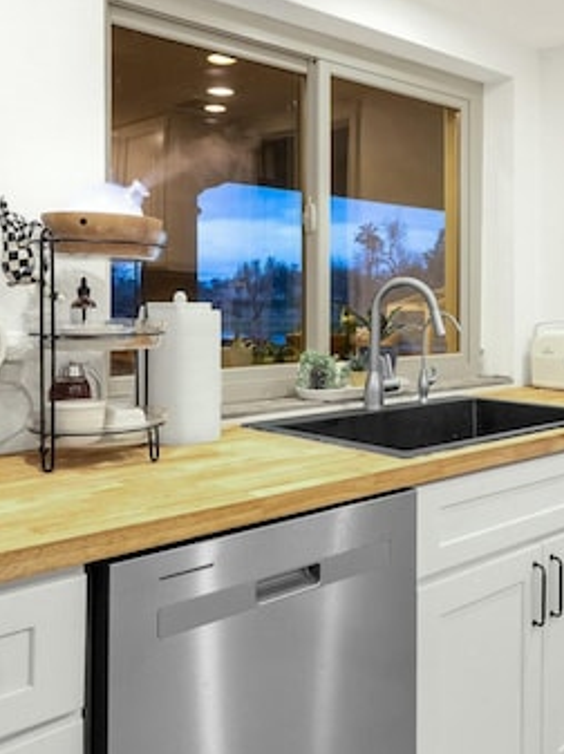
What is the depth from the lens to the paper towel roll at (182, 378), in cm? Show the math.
Edge pixels: (181, 291), (192, 445)
True span parallel to the image plane ~ 32.7 cm
Span in pixels = sqrt((192 - 181)**2 + (445 - 291)**2) = 154 px
Focal length ~ 830 px
Depth = focal length * true span / span in pixels = 830 * 32.7 / 154 = 176.2 cm
